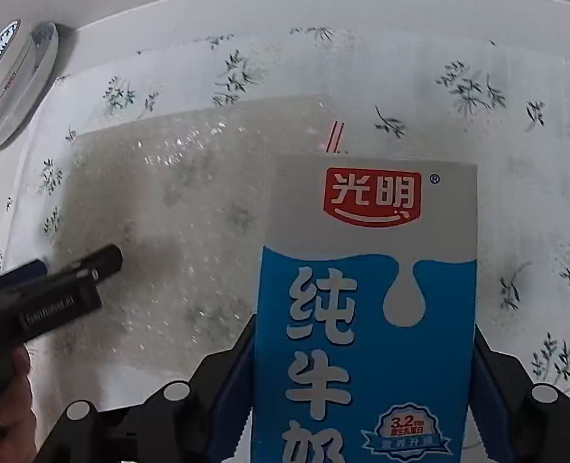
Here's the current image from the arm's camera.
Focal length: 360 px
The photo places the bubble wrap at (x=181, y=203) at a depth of 23 centimetres.
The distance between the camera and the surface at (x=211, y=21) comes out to 29 centimetres.
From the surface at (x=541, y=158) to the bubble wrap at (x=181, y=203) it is 23 centimetres.
